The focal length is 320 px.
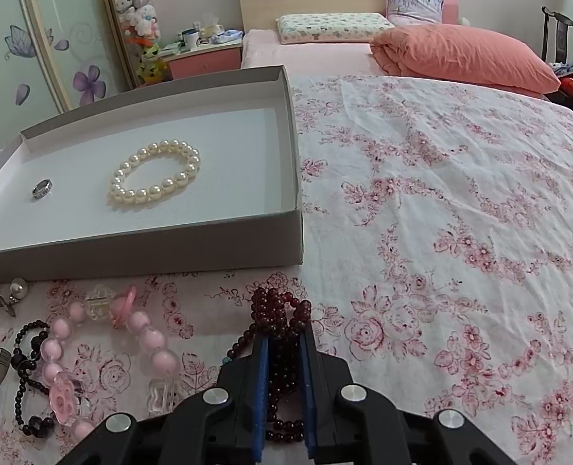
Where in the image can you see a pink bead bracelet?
(104,358)

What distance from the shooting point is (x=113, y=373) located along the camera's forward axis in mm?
119

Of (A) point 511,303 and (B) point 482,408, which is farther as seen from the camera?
(A) point 511,303

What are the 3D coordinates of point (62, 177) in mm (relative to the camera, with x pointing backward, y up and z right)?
(-237, 55, -206)

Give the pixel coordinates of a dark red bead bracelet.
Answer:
[282, 317]

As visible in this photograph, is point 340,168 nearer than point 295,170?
No

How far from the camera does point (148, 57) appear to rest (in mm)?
1700

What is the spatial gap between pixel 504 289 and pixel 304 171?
0.462 ft

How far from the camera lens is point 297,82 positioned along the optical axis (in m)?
0.324

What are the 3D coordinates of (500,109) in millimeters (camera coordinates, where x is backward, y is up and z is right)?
(-283, 145, 242)

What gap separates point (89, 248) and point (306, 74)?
3.999 feet

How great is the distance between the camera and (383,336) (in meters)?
0.125

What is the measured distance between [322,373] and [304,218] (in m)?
0.104

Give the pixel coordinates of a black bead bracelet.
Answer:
[27, 384]

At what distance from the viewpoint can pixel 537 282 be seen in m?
0.133

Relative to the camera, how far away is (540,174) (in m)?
0.197

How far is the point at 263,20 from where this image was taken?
173.4cm

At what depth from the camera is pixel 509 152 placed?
21.9cm

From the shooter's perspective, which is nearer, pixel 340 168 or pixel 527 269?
pixel 527 269

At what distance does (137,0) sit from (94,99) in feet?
2.283
